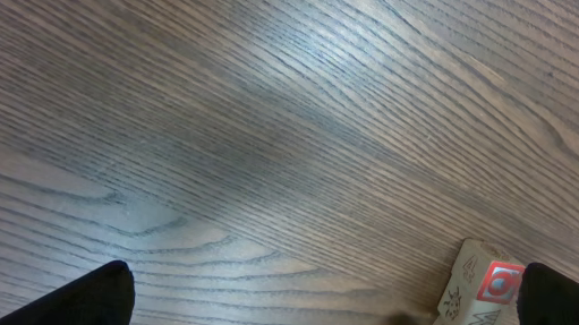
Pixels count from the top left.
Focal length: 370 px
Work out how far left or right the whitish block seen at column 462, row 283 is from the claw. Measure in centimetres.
9.9 cm to the right

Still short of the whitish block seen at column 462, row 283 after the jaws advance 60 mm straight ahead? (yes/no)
yes

